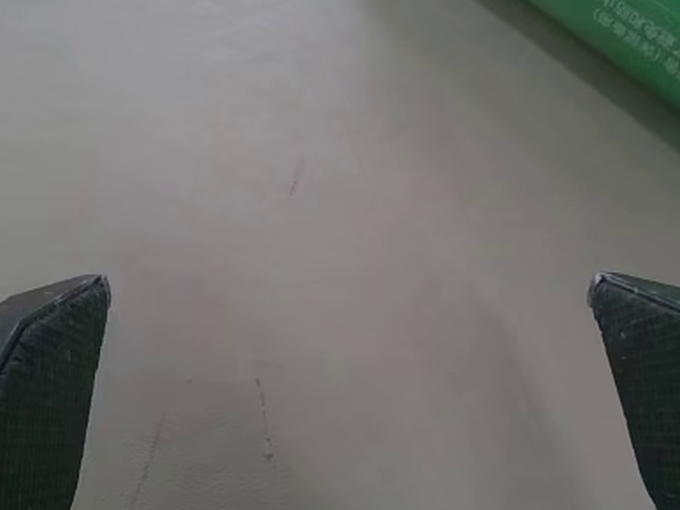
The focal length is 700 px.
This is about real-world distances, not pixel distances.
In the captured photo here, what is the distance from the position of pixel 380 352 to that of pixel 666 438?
0.160ft

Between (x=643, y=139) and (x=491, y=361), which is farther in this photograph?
(x=643, y=139)

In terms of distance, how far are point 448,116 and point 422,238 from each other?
3.4 centimetres

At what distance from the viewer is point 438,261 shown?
5.19 inches

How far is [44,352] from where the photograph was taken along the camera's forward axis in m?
0.075

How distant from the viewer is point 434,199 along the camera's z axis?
0.140m

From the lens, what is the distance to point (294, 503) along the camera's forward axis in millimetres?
104

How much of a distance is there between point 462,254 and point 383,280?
0.68 inches

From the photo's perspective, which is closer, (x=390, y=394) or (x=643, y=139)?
(x=390, y=394)

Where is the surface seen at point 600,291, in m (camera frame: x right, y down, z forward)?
(0.036, 0.005, 0.099)

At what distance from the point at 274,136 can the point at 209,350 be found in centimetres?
5.0

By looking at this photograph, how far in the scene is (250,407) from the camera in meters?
0.110

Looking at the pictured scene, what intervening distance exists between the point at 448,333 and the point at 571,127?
0.061 m

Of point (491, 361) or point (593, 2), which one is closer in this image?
point (491, 361)

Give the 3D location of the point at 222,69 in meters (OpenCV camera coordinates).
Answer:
(-0.026, -0.040, 0.149)

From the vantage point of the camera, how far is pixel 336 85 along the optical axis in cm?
15.3

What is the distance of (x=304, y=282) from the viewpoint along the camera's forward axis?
124 mm

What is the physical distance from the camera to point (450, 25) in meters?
0.170

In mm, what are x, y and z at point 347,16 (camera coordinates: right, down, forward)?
(2, -57, 166)

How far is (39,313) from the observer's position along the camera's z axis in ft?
0.249

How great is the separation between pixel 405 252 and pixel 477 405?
3.2cm
